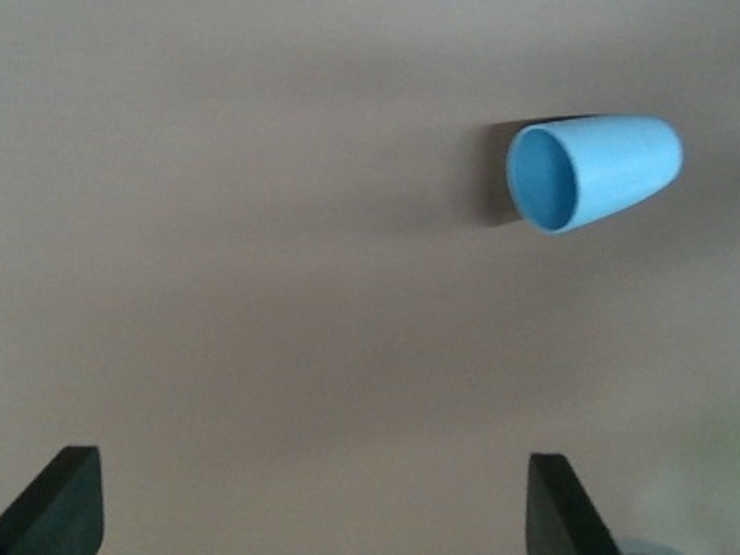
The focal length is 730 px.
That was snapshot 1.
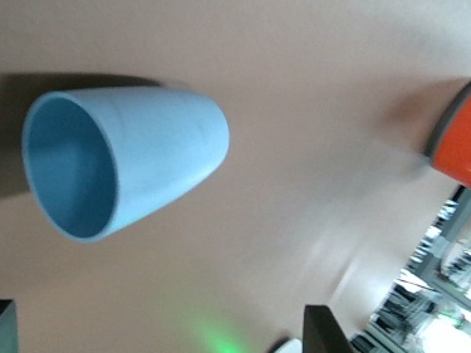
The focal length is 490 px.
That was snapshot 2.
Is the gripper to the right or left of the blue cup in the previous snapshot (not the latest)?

left

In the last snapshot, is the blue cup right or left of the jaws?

left

